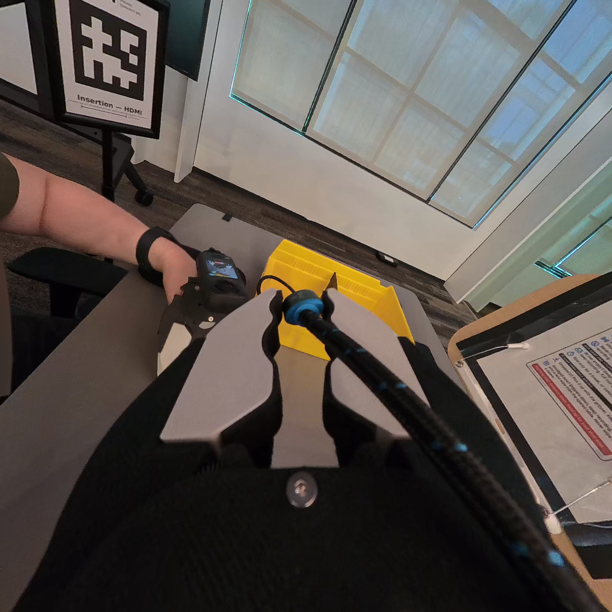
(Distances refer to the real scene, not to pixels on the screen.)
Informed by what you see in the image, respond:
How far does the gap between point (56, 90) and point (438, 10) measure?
2.829 meters

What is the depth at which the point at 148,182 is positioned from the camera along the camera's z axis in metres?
2.162

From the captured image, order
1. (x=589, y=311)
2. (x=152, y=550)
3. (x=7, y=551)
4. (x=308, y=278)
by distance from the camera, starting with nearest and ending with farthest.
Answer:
(x=152, y=550), (x=7, y=551), (x=589, y=311), (x=308, y=278)

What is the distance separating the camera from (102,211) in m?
0.376

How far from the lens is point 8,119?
1911 millimetres

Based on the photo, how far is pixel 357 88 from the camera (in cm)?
235.1

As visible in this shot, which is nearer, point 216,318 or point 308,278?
point 216,318

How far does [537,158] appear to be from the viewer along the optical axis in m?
2.661

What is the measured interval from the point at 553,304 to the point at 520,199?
341.0cm

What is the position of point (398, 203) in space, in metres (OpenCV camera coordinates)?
(1.021, -1.128, 2.923)

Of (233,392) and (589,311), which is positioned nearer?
(233,392)

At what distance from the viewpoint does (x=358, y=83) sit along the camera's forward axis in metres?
2.327

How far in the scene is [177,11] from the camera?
992 millimetres

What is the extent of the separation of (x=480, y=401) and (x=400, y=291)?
54.7 centimetres

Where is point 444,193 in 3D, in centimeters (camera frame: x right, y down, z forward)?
(152.9, -124.4, 292.4)

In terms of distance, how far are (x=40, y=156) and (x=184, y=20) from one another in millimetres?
1530

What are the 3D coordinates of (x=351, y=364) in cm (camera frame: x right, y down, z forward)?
(1.4, 1.8, 8.1)

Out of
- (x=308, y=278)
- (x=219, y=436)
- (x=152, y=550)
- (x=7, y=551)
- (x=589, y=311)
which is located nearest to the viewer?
(x=152, y=550)

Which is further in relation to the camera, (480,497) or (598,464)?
(598,464)

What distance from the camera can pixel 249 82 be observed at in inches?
90.65

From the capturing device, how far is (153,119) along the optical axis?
2.549 ft

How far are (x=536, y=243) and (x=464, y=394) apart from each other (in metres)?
3.849

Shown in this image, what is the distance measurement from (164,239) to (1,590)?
0.371m
